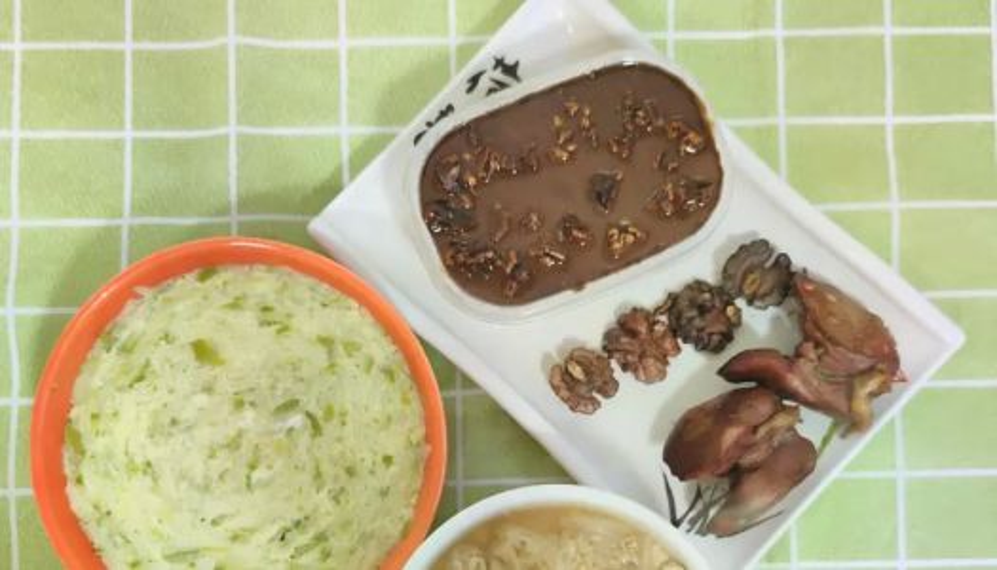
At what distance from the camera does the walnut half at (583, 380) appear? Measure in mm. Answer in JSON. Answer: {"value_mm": 819}
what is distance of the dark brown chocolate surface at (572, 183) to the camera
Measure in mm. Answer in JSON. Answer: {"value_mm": 809}
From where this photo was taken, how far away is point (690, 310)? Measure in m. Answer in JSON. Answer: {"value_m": 0.827}
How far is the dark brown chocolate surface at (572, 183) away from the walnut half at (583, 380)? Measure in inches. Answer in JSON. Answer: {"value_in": 3.5}
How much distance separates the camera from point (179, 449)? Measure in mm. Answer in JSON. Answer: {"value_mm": 742}
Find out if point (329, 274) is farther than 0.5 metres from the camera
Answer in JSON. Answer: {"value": true}
